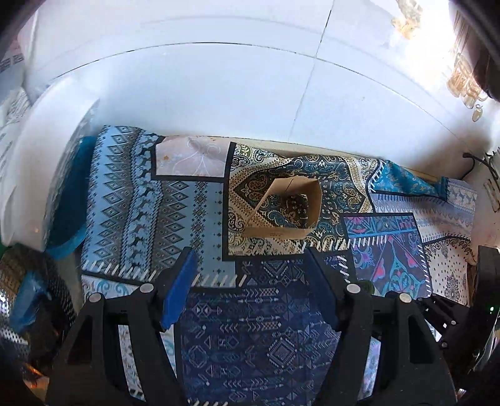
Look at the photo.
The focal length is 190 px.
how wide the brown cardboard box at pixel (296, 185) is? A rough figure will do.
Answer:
8 centimeters
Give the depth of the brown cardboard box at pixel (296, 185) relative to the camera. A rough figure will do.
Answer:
23 centimeters
